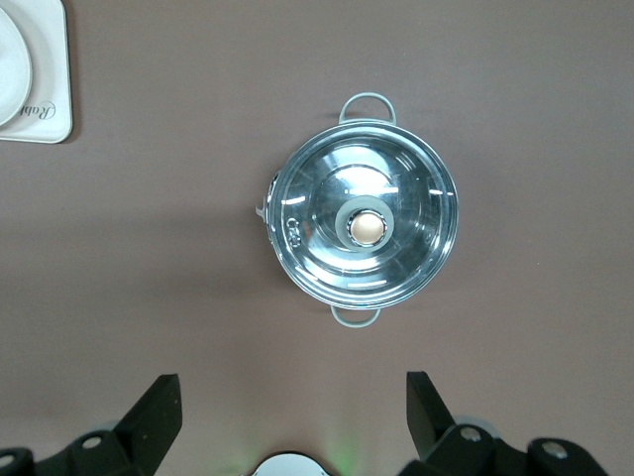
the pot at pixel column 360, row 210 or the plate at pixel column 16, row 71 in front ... the pot
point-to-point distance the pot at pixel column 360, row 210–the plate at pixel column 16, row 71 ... 56.3 centimeters
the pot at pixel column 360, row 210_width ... 24.1 centimeters
